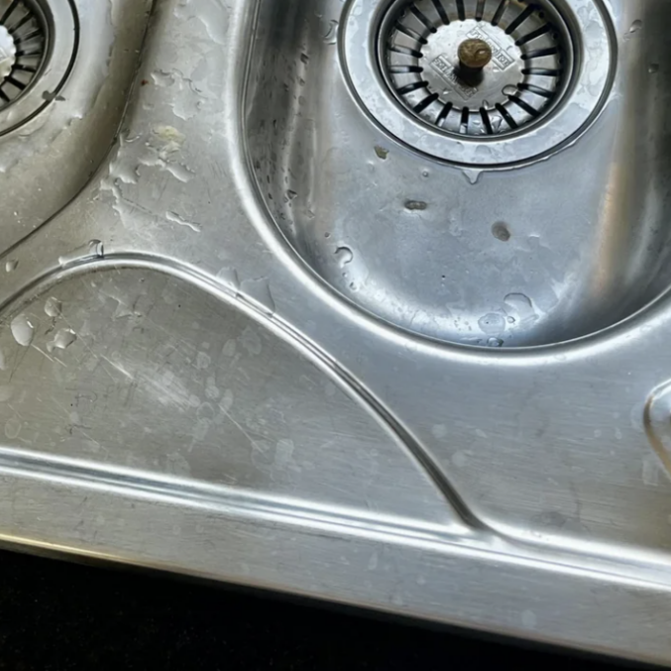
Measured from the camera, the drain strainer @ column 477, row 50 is 49.9 cm away.
